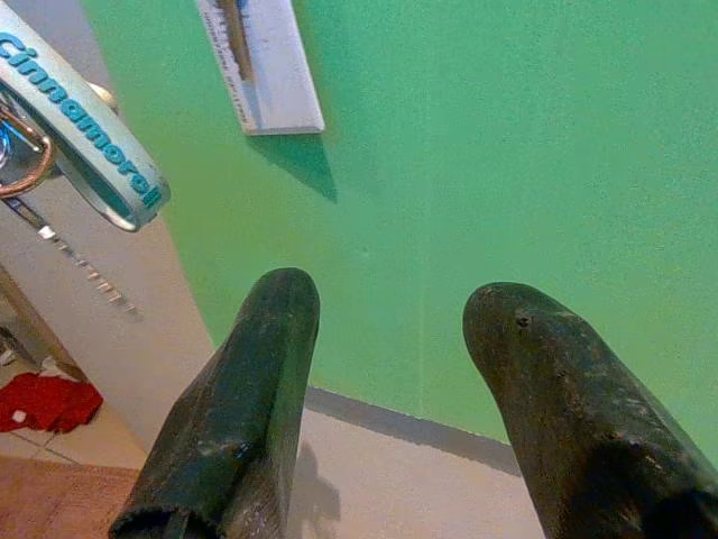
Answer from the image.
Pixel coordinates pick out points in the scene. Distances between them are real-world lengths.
* **line length pixel (x=128, y=215) to pixel (x=104, y=28):** 13.6 centimeters
* **which nearer pixel (x=534, y=74) vs pixel (x=572, y=267):** pixel (x=534, y=74)
* **farther of pixel (x=296, y=190) and pixel (x=290, y=457):** pixel (x=296, y=190)
* **pixel (x=104, y=28) distance from lens:** 21.6 centimeters
* **pixel (x=295, y=139) distance from viewpoint:** 20.7 centimeters
* **pixel (x=128, y=215) z distance from camera:** 13.7 centimeters
